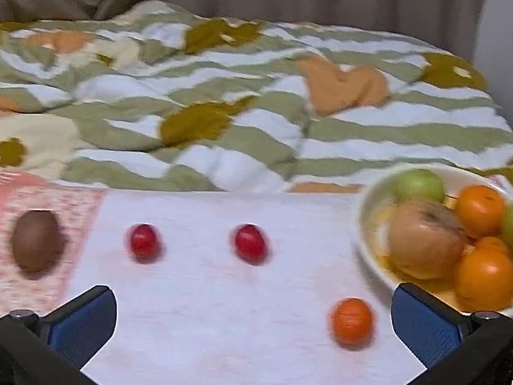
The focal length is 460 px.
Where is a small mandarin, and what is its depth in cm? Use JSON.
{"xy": [352, 321], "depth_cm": 33.1}
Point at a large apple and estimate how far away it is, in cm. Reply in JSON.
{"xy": [427, 241], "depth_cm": 34.8}
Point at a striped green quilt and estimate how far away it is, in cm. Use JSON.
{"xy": [193, 102], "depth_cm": 98.7}
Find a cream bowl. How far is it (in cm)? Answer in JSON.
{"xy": [369, 210], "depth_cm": 43.3}
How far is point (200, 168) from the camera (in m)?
0.737
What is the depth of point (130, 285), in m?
0.383
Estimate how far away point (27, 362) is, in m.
0.077
